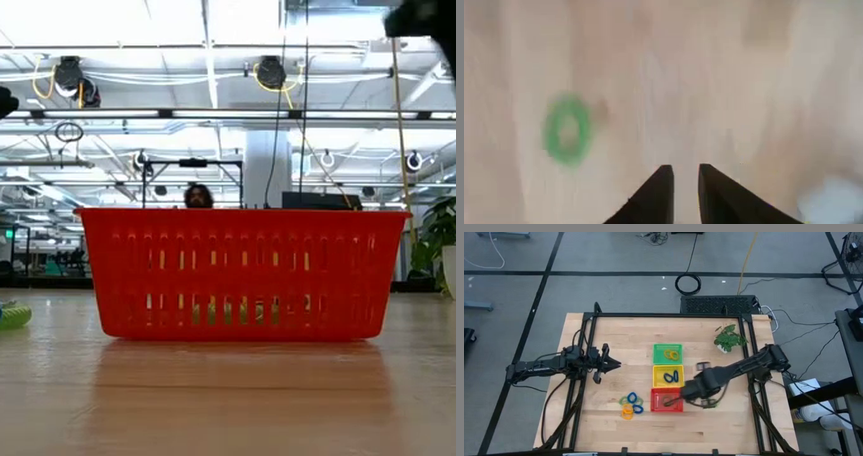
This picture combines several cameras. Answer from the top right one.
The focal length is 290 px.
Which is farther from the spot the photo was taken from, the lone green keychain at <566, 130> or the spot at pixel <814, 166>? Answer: It's the spot at pixel <814, 166>.
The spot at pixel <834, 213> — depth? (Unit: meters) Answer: Somewhere near 0.290 meters.
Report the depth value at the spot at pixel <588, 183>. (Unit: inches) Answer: I'd estimate 10.6 inches.
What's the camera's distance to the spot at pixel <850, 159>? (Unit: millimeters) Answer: I'd estimate 343 millimeters.
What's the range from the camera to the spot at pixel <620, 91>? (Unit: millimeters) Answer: It's about 242 millimeters away.
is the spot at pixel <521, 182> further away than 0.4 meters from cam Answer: no
